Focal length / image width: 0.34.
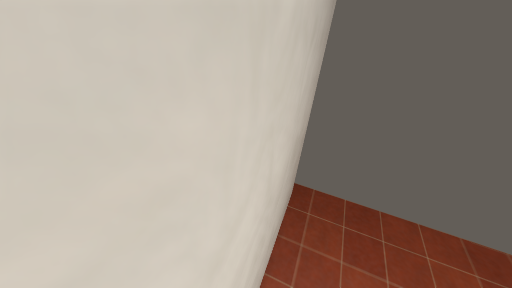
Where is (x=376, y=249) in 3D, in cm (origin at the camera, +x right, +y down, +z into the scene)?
(141.2, 123.6, 219.6)

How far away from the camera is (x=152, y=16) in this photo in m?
0.15

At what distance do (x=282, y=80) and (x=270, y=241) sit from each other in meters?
1.50

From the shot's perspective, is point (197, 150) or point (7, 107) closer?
point (7, 107)

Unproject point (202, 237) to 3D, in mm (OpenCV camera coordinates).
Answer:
(-96, 168, 337)

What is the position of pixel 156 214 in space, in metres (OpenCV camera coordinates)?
(-0.111, 0.079, 0.210)

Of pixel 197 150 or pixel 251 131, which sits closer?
pixel 197 150

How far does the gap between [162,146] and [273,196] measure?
36.75 inches

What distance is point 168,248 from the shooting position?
0.25m

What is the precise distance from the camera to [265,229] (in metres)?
1.11

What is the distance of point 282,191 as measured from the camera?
1452 mm

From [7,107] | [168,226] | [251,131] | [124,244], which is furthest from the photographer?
[251,131]

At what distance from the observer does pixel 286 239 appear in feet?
7.41

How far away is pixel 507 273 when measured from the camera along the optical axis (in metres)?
2.04

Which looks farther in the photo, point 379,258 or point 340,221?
point 340,221

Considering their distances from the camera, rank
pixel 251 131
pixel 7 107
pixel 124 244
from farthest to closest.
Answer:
pixel 251 131 → pixel 124 244 → pixel 7 107

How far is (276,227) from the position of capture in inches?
72.67

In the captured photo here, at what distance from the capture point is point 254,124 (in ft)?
1.43

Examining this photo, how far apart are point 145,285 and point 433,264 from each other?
3.05m

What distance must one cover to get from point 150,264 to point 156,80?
0.693ft

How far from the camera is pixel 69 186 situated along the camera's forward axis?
12.5cm

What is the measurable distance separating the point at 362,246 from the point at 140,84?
277.4cm

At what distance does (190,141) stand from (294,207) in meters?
2.61
